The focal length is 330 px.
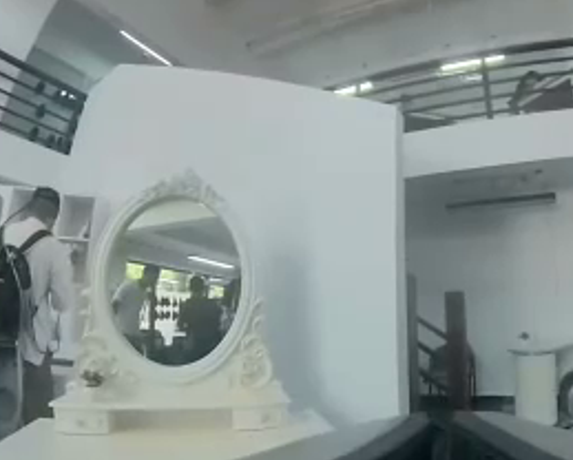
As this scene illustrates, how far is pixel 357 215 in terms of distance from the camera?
141.0 cm

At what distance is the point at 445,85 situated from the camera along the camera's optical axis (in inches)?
122.65

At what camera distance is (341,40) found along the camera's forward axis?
5578 mm

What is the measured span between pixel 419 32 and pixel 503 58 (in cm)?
271.3

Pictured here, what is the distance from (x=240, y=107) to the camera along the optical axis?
2036mm

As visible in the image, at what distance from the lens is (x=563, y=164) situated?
2163 millimetres

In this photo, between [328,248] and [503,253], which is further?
[503,253]

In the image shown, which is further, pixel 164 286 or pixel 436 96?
pixel 436 96

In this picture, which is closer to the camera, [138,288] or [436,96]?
[138,288]

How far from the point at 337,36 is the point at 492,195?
4.104 meters

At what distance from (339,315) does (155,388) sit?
729 mm

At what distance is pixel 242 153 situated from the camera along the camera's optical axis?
6.272 ft

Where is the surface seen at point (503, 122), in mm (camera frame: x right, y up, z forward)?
(1745, 976, 2346)

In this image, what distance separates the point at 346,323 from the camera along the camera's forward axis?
1333 millimetres

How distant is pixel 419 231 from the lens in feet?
12.422

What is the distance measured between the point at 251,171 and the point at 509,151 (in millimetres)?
2060

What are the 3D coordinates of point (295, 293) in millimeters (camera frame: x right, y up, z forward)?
(32, -277, 1506)

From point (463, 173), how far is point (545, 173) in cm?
84.6

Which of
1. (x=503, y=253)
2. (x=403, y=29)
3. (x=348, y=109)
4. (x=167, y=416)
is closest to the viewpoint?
(x=167, y=416)

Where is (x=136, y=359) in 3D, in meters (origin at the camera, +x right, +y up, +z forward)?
(-0.525, -0.412, 1.137)

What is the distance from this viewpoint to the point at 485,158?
95.68 inches

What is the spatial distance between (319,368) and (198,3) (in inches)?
228.82

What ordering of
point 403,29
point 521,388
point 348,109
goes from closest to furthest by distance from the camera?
point 348,109, point 521,388, point 403,29
